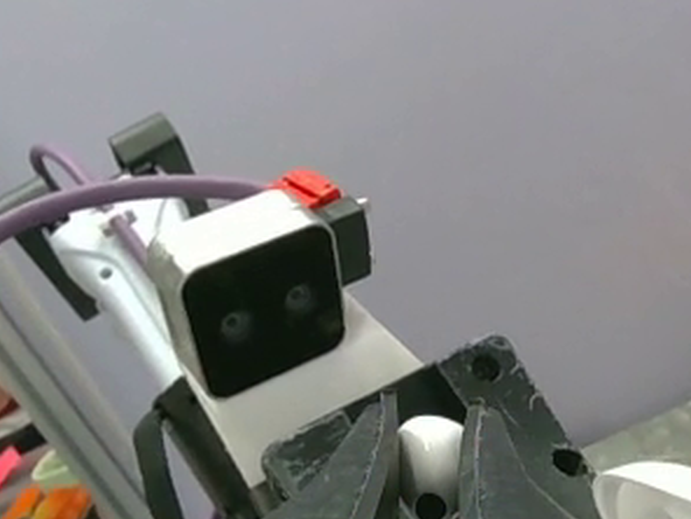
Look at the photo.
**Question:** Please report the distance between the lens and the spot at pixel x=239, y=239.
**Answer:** 228 mm

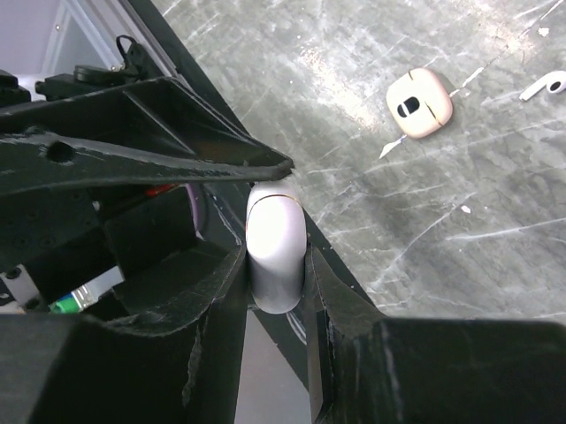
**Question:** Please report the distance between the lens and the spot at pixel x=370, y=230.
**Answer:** 355 mm

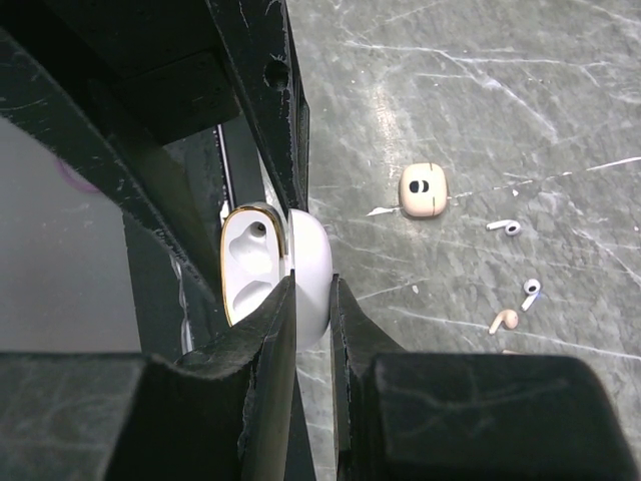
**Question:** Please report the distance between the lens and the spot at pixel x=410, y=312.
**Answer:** 395 mm

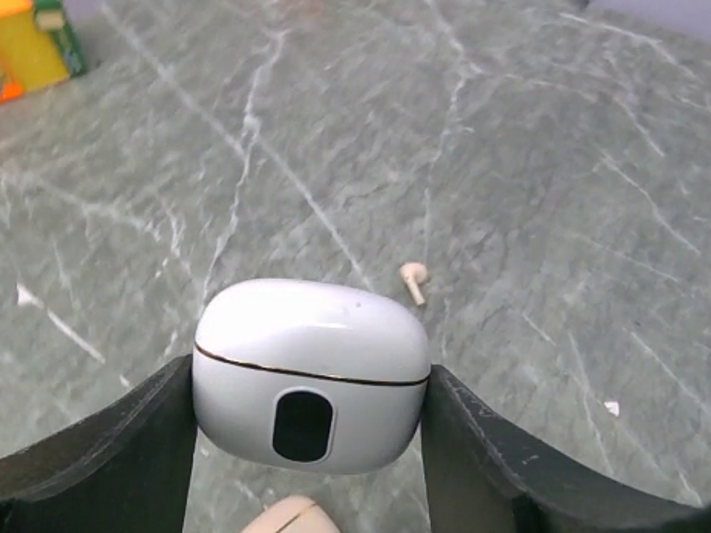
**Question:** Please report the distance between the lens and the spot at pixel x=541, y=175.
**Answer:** 479 mm

